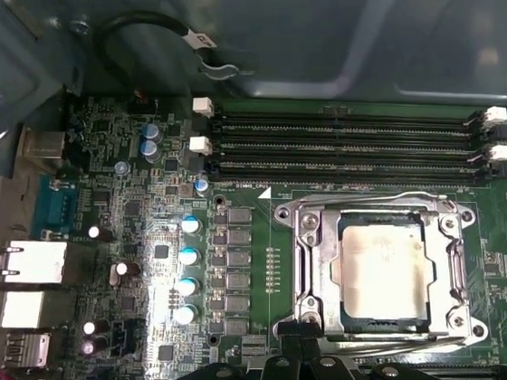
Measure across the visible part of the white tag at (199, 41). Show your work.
Actual size ≈ 1.1 cm
Edges: (187, 32), (208, 48)
Size in pixels = √((208 - 187)² + (48 - 32)²) = 26 px
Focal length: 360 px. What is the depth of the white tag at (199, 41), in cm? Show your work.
Distance from the camera = focal length × actual size / size in pixels = 360 × 1.1 / 26 = 15.2 cm
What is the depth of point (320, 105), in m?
0.196
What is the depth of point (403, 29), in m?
0.145
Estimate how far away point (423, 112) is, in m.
0.197
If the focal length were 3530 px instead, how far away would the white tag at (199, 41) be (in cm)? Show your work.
Distance from the camera = focal length × actual size / size in pixels = 3530 × 1.1 / 26 = 149.3 cm
